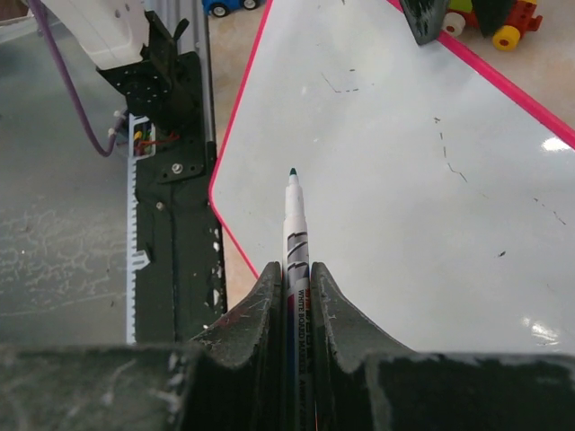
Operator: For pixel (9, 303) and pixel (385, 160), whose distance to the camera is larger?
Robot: pixel (9, 303)
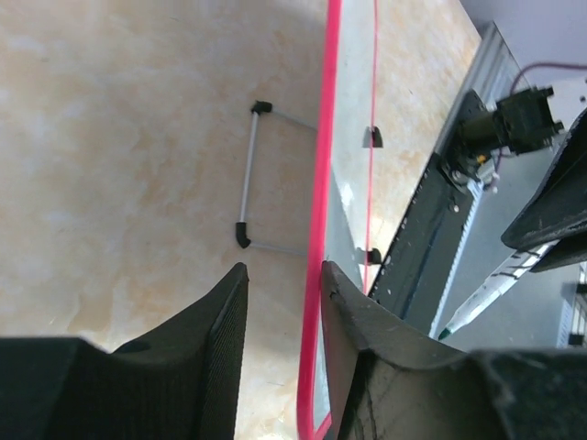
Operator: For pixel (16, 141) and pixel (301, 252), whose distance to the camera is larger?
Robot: pixel (301, 252)
